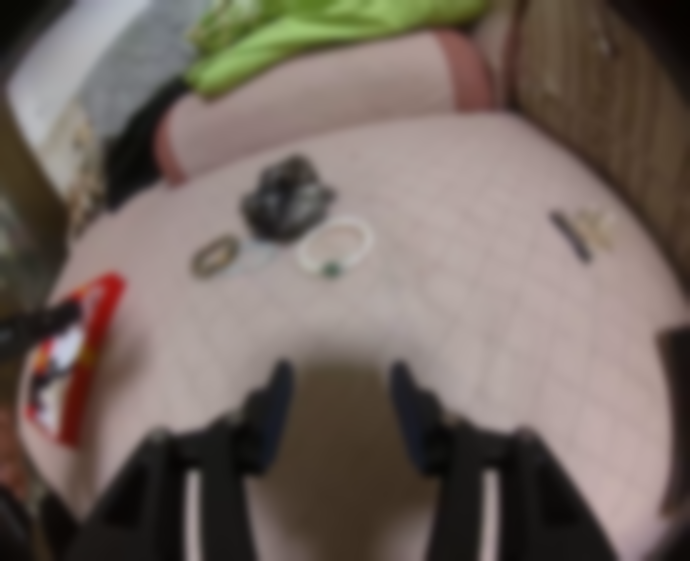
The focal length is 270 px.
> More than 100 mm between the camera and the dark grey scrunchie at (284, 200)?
Yes
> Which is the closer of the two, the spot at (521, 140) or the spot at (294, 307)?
The spot at (294, 307)
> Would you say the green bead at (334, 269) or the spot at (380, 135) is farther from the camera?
The spot at (380, 135)
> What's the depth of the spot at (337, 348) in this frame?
Approx. 175 mm
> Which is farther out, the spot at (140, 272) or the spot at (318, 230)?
The spot at (140, 272)
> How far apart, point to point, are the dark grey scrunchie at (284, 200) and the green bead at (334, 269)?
Approx. 85 mm
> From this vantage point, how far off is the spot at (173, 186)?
Approx. 534 mm
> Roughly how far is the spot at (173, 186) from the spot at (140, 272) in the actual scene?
Approx. 353 mm
